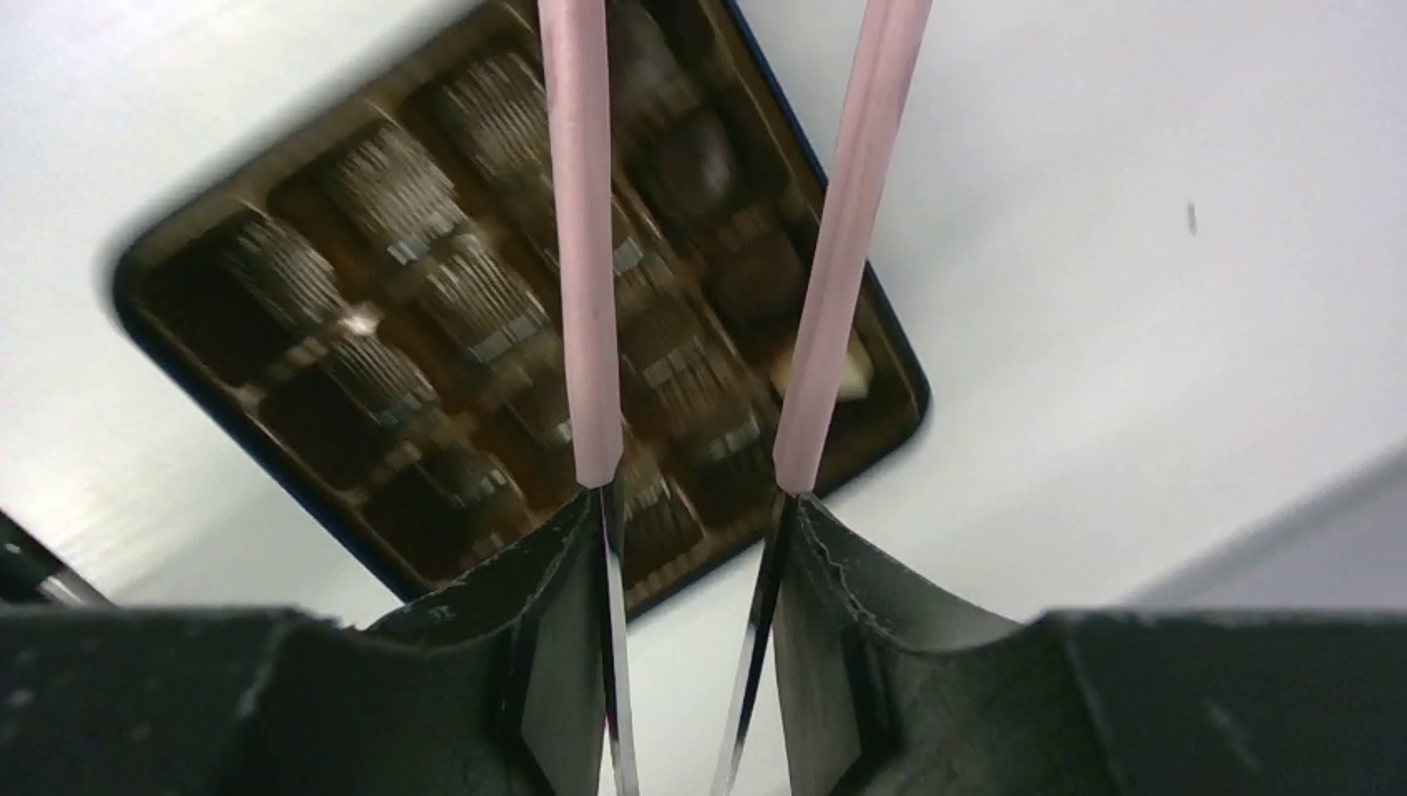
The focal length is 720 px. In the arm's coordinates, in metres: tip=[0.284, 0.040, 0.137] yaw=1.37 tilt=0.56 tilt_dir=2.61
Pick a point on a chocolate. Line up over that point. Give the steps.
Chocolate: pixel (759, 277)
Going straight down, the gripper lands at: (640, 356)
Error right in the picture: about 0.038 m
Error up in the picture: about 0.024 m
Picture right, in the arm's axes = (cos(yaw), sin(yaw)) = (cos(1.37), sin(1.37)) = (0.199, 0.980)
Picture up, in the arm's axes = (-sin(yaw), cos(yaw)) = (-0.980, 0.199)
Move = error right * picture right + error up * picture up = 0.038 * (0.199, 0.980) + 0.024 * (-0.980, 0.199) = (-0.016, 0.042) m
New position = tip + move = (0.284, 0.040) + (-0.016, 0.042) = (0.268, 0.082) m
Distance to move = sqrt((-0.016)^2 + 0.042^2) = 0.045 m
Lined up before moving (within 0.02 m)? 0.045 >= 0.02, so no
